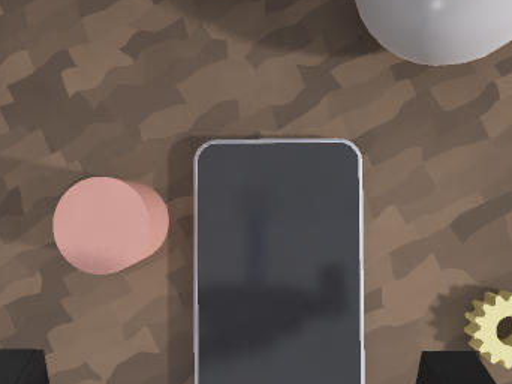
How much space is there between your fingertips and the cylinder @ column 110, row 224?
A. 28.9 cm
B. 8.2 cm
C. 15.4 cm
B.
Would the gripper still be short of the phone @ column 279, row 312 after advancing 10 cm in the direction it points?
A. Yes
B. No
B.
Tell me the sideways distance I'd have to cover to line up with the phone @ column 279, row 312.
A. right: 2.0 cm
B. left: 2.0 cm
A.
